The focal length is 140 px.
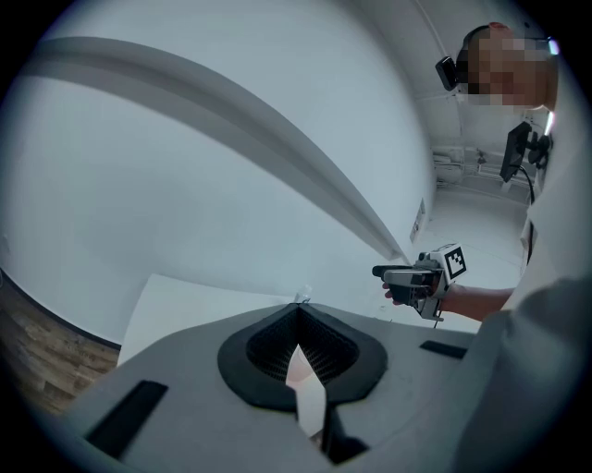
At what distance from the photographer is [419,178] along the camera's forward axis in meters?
1.229

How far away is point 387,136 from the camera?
72.9 cm

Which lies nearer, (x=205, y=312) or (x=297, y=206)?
(x=205, y=312)

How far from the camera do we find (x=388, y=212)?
0.956 m

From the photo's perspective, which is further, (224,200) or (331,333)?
(224,200)

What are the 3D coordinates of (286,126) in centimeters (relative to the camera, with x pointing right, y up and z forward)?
(-4.7, 42.0, 44.5)

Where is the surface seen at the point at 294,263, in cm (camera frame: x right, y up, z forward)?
(-2.4, -15.8, 81.0)

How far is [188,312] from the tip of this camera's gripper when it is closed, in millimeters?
485

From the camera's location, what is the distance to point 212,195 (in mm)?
493

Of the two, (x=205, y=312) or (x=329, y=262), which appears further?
(x=329, y=262)

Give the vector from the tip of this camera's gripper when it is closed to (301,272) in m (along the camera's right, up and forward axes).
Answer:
(0.007, -0.167, 0.747)

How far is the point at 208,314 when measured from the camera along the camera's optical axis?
1.318 ft

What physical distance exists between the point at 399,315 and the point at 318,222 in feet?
7.357

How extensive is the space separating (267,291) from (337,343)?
2.523 feet

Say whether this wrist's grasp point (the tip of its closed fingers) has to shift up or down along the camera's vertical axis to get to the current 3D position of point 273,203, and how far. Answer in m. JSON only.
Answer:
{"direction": "up", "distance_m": 0.211}

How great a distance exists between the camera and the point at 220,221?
538 millimetres

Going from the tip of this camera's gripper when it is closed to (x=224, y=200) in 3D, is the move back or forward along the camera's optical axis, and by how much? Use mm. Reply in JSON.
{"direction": "forward", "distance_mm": 414}

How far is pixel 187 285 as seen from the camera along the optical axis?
1.517 feet

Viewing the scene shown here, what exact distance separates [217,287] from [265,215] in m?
0.407

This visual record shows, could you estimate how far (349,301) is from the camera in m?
1.356

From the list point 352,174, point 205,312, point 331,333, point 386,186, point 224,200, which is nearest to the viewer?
point 331,333

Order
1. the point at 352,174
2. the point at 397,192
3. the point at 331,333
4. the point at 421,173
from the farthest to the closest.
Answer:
the point at 421,173 → the point at 397,192 → the point at 352,174 → the point at 331,333

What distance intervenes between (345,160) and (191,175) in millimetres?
665

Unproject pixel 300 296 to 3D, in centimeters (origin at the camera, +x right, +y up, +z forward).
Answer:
(0.6, -27.4, 61.6)

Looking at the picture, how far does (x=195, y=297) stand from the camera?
0.434m

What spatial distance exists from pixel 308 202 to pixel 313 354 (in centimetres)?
71.5

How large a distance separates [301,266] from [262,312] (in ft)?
2.496
